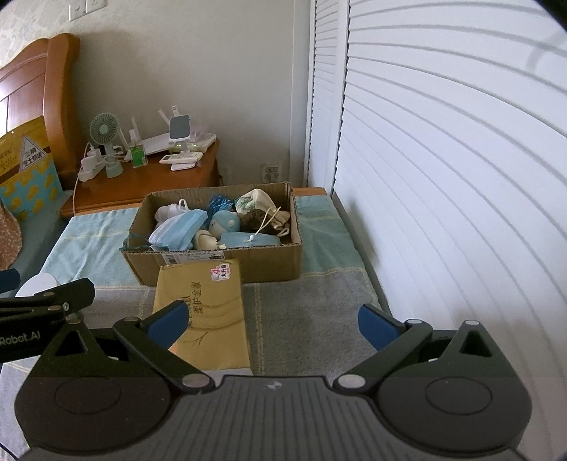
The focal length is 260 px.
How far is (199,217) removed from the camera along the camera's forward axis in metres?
0.342

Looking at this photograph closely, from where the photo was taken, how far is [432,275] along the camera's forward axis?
0.741ft

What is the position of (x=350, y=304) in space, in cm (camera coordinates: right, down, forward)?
(9.3, 7.5, 30.7)

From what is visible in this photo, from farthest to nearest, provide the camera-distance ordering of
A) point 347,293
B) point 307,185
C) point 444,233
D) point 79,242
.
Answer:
point 307,185 > point 79,242 > point 347,293 > point 444,233

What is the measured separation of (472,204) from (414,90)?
138 millimetres

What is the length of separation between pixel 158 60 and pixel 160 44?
6.2 cm

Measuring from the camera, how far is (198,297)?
25.4 cm

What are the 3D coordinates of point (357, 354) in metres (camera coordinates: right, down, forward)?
(0.092, 0.123, 0.263)

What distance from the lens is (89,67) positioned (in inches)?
25.56

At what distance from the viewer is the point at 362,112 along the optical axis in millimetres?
356

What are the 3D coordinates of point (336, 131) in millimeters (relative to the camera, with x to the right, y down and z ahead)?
(121, -218, 473)

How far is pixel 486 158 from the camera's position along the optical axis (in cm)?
14.0

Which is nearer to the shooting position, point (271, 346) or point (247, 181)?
point (271, 346)

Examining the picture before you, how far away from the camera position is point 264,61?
76.5 cm

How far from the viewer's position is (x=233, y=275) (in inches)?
10.95

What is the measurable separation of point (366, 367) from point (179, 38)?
1.026 meters

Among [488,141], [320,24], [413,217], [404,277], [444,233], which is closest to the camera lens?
[488,141]

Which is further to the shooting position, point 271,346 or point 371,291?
point 371,291

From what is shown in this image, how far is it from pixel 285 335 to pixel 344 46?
0.463 meters

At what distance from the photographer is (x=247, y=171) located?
1.058 metres

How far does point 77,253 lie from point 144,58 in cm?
75.5

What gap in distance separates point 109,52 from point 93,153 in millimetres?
401

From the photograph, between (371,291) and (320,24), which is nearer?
(371,291)
